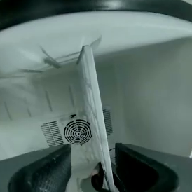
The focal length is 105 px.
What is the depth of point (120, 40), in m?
0.10
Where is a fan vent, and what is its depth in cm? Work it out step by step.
Pixel: (77, 130)
Edges: (63, 132), (90, 132)
Size in the image = 90 - 63 = 27 px
Actual size ≈ 7.7 cm
Depth = focal length × actual size / size in the image = 105 × 7.7 / 27 = 29.9 cm
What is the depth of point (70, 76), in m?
0.26
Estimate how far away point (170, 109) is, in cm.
13.5
